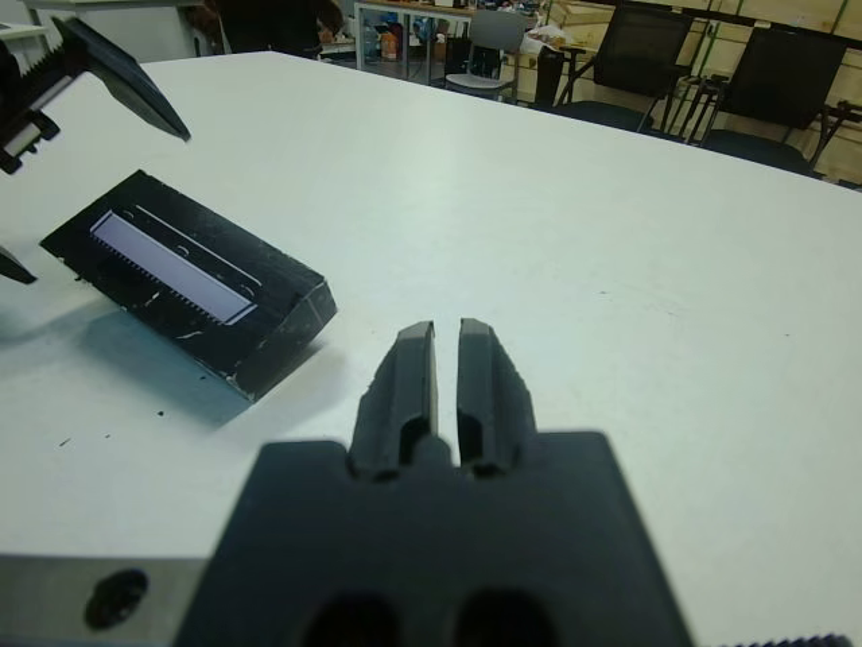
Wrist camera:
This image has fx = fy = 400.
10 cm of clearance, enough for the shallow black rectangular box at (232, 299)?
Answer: yes
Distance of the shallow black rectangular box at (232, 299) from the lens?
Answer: It's roughly 15.1 cm from the lens.
